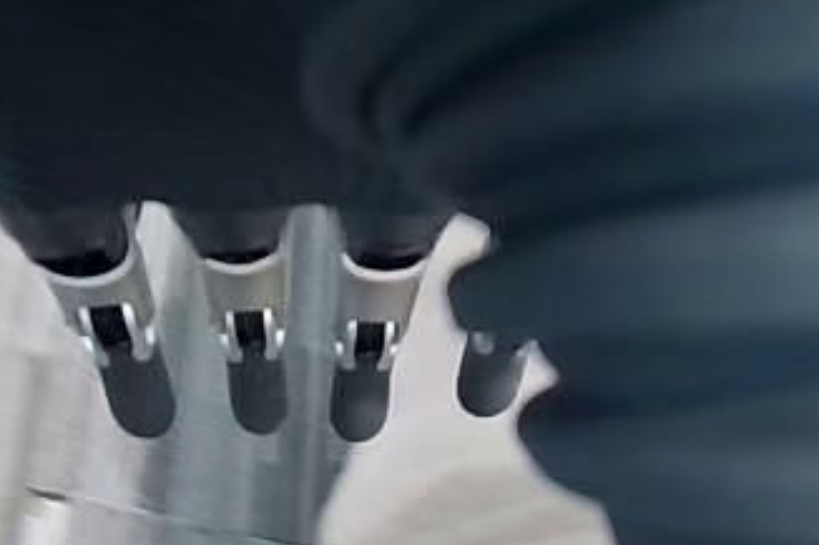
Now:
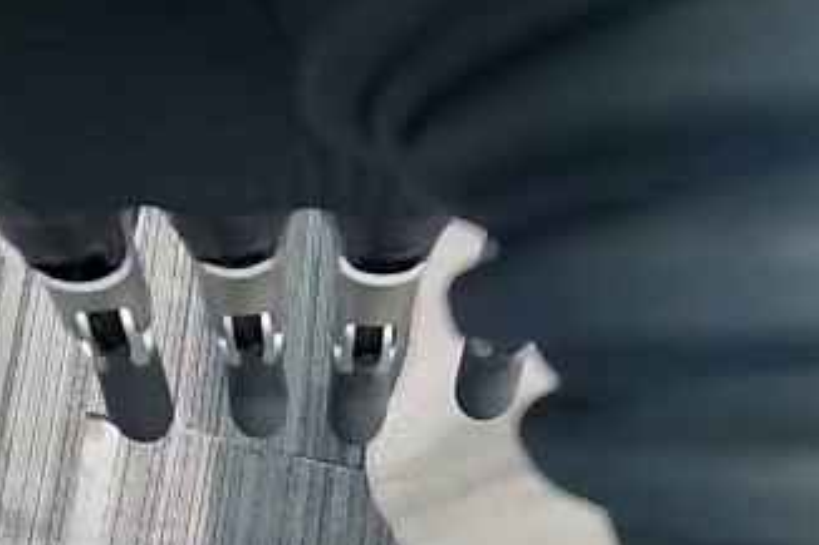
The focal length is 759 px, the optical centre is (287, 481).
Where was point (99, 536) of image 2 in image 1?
out of view
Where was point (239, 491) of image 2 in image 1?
out of view
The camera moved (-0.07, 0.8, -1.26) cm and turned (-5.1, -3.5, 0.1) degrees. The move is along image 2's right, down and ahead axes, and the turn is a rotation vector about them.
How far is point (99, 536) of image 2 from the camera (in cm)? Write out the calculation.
Same point in image 1: out of view, so can't triangulate
Estimated depth ≈ 55.6 cm
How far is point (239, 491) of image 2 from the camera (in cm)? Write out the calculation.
Same point in image 1: out of view, so can't triangulate
Estimated depth ≈ 59.5 cm
